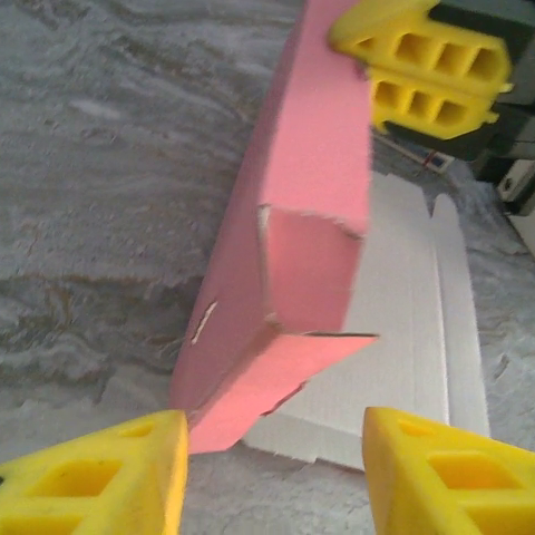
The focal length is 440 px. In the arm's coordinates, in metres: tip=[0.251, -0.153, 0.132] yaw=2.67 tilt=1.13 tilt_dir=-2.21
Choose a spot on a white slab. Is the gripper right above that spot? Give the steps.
White slab: pixel (399, 372)
Going straight down, the gripper lands at: (180, 513)
Gap right in the image ≈ 0.120 m
Gap up in the image ≈ 0.079 m
Image right, in the arm's axes = (cos(yaw), sin(yaw)) = (cos(2.67), sin(2.67)) = (-0.891, 0.454)
Image up, in the arm's axes = (-sin(yaw), cos(yaw)) = (-0.454, -0.891)
Move = gap right × image right + gap up × image up = 0.120 × (-0.891, 0.454) + 0.079 × (-0.454, -0.891) = (-0.143, -0.016) m
New position = tip + move = (0.251, -0.153) + (-0.143, -0.016) = (0.108, -0.169) m
Length of the move = √((-0.143)² + (-0.016)²) = 0.144 m
Lined up (within 0.02 m)? 0.144 ≥ 0.02, so no
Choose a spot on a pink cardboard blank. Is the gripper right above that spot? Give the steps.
Pink cardboard blank: pixel (268, 317)
Going straight down, the gripper lands at: (180, 513)
Gap right in the image ≈ -0.005 m, ignoring height (the point only appears right of the landing spot because of the viewpoint)
Gap up in the image ≈ 0.020 m
Image right, in the arm's axes = (cos(yaw), sin(yaw)) = (cos(2.67), sin(2.67)) = (-0.891, 0.454)
Image up, in the arm's axes = (-sin(yaw), cos(yaw)) = (-0.454, -0.891)
Move = gap right × image right + gap up × image up = -0.005 × (-0.891, 0.454) + 0.020 × (-0.454, -0.891) = (-0.005, -0.020) m
New position = tip + move = (0.251, -0.153) + (-0.005, -0.020) = (0.246, -0.173) m
Length of the move = √((-0.005)² + (-0.020)²) = 0.021 m
Lined up (within 0.02 m)? 0.021 ≥ 0.02, so no
